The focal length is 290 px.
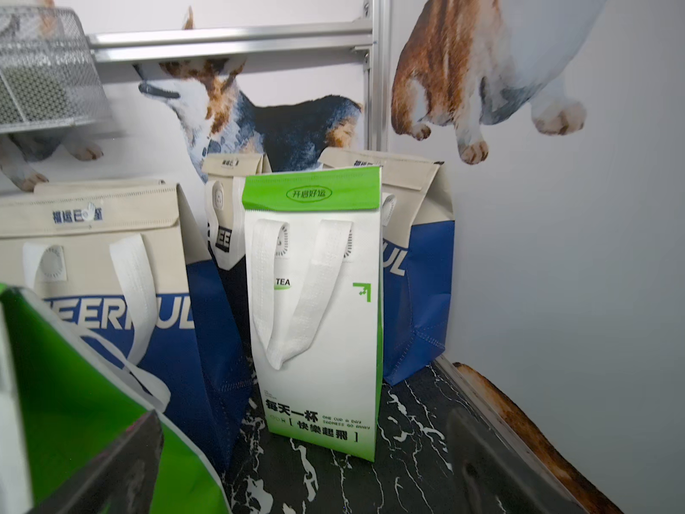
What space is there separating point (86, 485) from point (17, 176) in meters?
0.595

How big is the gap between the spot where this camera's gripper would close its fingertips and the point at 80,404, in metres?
0.107

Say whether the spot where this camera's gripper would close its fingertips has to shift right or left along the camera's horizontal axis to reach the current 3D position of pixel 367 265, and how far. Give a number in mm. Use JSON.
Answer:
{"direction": "right", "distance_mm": 31}

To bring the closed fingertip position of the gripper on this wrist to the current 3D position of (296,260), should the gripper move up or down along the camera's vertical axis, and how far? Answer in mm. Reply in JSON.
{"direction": "up", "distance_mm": 49}

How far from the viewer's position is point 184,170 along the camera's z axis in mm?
480

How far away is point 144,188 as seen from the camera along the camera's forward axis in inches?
8.57

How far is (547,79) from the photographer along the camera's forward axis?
0.289 metres

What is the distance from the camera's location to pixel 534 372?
13.62 inches

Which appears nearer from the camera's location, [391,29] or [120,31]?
[120,31]

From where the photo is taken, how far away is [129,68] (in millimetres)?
403

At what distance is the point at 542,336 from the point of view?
1.089ft

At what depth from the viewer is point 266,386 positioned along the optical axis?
0.944 feet

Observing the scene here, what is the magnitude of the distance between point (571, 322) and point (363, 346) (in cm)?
20.5

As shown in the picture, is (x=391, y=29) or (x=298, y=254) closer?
(x=298, y=254)

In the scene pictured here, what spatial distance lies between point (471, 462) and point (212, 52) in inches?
20.40

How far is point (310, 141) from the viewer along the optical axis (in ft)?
1.764

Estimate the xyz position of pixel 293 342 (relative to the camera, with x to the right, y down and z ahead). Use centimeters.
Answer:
(-4.5, 7.2, 25.2)

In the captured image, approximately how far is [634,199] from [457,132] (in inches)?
7.66

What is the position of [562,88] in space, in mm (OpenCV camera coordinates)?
(189, -137, 280)

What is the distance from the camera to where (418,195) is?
0.990ft

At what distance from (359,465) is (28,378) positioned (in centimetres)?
28.9

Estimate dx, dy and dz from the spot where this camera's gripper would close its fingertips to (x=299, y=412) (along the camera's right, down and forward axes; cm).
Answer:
(-3.3, 9.7, 19.5)

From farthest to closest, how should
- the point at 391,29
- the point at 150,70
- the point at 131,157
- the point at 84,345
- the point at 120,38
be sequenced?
the point at 391,29, the point at 131,157, the point at 150,70, the point at 120,38, the point at 84,345

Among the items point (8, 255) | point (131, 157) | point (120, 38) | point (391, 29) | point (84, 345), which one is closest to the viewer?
point (84, 345)

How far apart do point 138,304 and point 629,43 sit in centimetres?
41.1

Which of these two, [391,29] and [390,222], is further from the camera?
[391,29]

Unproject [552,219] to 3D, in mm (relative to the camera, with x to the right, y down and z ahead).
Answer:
(199, -33, 306)
